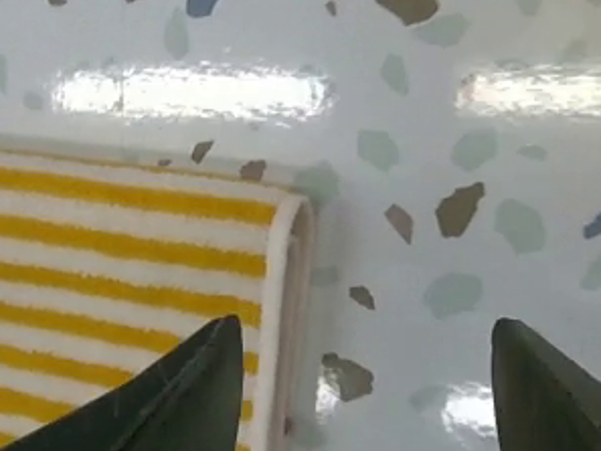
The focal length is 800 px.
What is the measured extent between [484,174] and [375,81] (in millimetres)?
47

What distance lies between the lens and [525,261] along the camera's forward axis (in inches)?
9.77

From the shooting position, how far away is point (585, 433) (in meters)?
0.09

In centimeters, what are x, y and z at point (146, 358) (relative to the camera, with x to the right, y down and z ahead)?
(-5.1, 4.5, 27.1)

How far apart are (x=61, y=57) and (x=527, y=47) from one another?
16.6cm

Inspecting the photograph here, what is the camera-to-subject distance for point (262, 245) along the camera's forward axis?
247 millimetres

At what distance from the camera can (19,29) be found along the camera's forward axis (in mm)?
303

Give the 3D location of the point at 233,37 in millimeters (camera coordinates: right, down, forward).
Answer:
(-22, -64, 276)

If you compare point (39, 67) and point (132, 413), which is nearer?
point (132, 413)

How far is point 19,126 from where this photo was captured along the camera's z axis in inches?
12.05

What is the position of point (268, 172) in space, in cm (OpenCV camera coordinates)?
(-1.1, -1.8, 27.5)

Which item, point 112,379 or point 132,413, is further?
point 112,379

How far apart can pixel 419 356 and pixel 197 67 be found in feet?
0.41

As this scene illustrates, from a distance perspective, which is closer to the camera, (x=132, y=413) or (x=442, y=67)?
(x=132, y=413)

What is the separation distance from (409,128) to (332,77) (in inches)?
1.22

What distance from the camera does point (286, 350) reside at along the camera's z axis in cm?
26.7

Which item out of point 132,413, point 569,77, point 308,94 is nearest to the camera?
point 132,413

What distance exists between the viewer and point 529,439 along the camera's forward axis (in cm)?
11.5

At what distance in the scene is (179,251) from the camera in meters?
0.26

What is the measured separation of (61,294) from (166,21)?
101mm

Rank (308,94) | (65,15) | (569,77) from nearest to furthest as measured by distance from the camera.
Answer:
(569,77) < (308,94) < (65,15)

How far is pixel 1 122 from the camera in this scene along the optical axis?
30.9 centimetres

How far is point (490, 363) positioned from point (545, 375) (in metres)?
0.15
